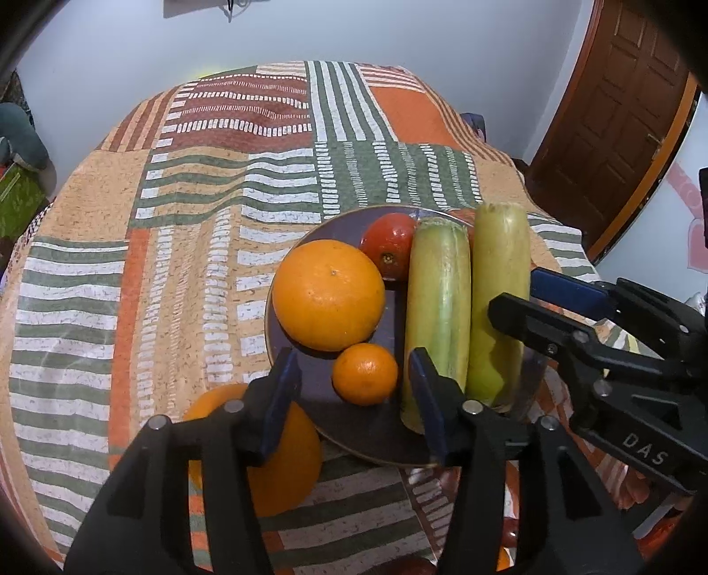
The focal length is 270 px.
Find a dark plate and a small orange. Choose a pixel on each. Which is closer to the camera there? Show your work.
Dark plate: pixel (283, 335), depth ~ 15.4 cm
Small orange: pixel (364, 374), depth ~ 13.0 cm
Depths: 13.0 < 15.4
Closer to the camera: small orange
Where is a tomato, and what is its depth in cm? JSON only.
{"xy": [390, 246], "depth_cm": 16.7}
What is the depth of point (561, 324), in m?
0.086
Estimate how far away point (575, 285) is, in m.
0.112
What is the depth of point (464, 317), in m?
0.129
